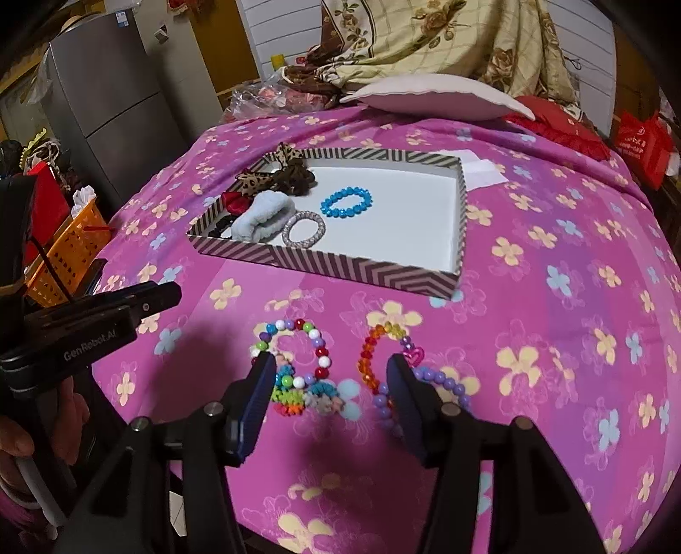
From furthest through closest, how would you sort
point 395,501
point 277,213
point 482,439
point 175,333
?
point 277,213, point 175,333, point 395,501, point 482,439

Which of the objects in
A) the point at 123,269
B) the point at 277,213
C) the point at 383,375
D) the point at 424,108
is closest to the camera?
the point at 383,375

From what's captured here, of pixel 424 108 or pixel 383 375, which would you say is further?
pixel 424 108

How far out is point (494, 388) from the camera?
0.164 m

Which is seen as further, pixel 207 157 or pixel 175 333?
pixel 207 157

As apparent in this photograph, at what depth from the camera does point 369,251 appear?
27.2 cm

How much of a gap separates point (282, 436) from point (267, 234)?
22.3cm

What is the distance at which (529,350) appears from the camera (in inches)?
6.73

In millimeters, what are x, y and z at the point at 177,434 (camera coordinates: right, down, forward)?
(-48, 46, 64)

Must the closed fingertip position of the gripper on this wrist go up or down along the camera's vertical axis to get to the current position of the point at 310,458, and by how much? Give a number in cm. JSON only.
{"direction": "down", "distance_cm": 8.6}

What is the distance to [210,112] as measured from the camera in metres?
1.273

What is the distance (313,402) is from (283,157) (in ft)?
1.176

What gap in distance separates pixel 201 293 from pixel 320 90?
0.876m

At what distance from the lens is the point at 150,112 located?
3.008 feet

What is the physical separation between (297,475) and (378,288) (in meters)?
0.177

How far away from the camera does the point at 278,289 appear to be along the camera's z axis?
0.266 m

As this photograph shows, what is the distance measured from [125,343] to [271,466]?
137 mm

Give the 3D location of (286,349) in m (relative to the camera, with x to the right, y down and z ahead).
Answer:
(-0.037, 0.050, 0.223)

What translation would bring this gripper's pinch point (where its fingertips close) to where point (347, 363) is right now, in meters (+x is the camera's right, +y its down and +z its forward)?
(0.014, 0.022, 0.076)

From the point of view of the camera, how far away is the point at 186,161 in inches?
25.62

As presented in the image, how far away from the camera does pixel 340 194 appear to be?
337 millimetres

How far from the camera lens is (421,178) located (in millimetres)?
337

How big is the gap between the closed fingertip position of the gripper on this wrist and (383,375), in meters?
0.081

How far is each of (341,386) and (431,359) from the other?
0.074 m

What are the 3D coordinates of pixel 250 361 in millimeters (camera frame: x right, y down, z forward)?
(-71, 63, 222)

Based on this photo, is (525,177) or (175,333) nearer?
(175,333)

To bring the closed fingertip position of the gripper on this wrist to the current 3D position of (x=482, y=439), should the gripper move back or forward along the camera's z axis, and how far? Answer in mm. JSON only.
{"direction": "back", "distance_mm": 67}
